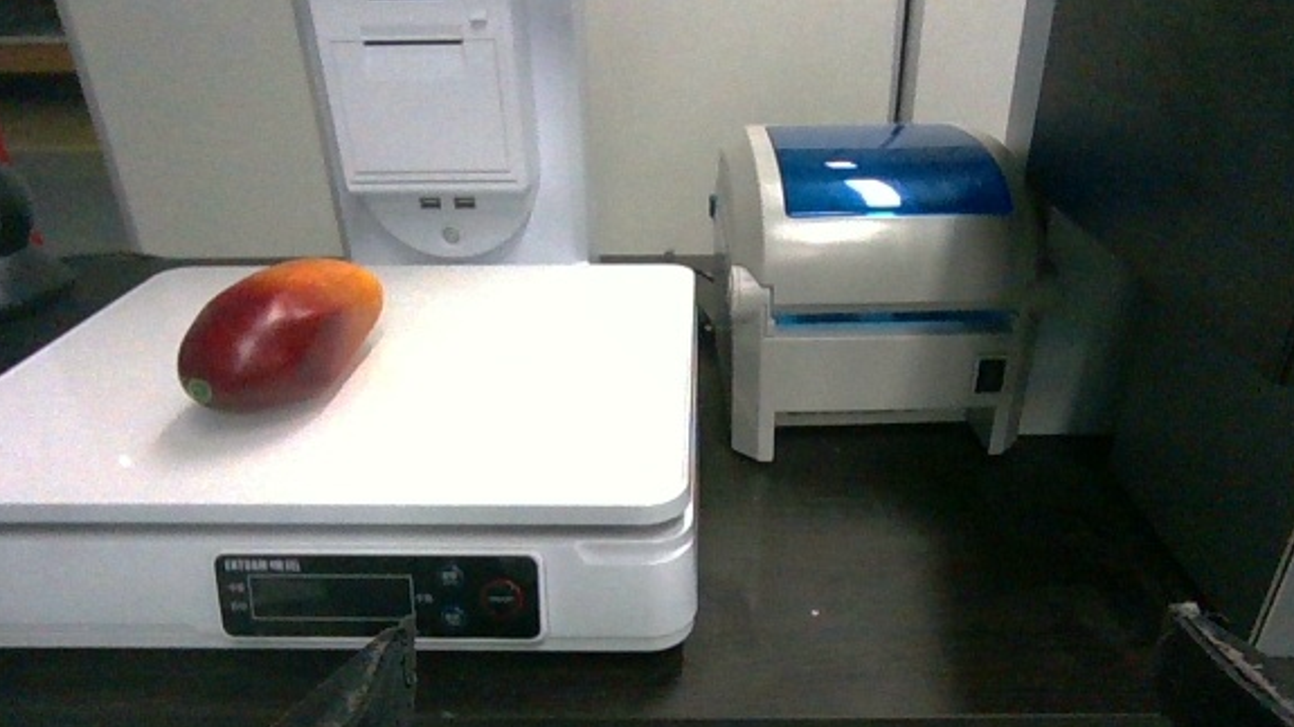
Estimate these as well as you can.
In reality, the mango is 9 centimeters wide.
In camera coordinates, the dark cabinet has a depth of 30 centimeters.
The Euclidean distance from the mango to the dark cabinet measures 37 centimeters.
